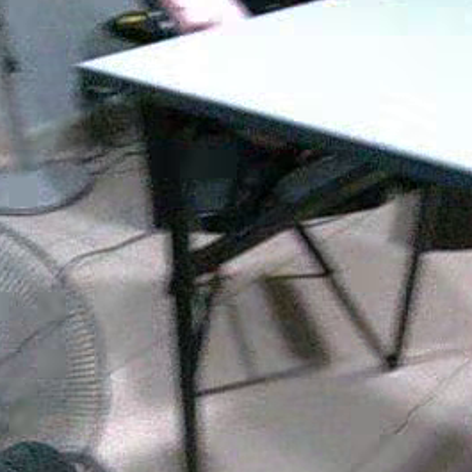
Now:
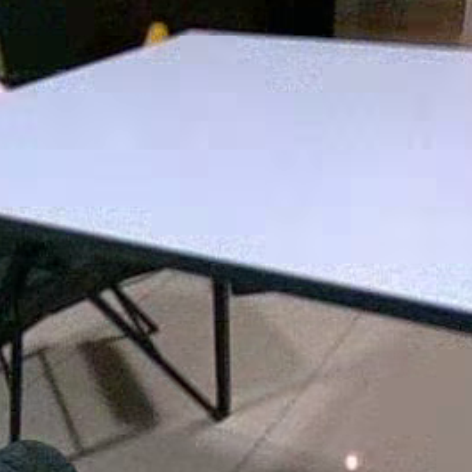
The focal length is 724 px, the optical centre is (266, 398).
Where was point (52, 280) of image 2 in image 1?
[278, 203]
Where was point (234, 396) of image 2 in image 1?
[409, 348]
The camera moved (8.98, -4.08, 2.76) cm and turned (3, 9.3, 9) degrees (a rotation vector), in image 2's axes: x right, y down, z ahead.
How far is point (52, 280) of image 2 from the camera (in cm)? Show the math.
In image 1: (278, 203)
Lens distortion: small
With the camera's turn undone = (278, 203) rotated by (-3, -9.3, -9) degrees = (133, 250)
Parallax in x = 133 - 52 = 81 px
Pixels from centre = 133 - 266 = -133 px
Depth = (focal length · move right - pixels from centre · move ahead) / parallax = (724 · 8.98 - (-133) · 2.76) / 81 = (6501.52 - (-367.08)) / 81 = 6868.6 / 81 = 84.8 cm
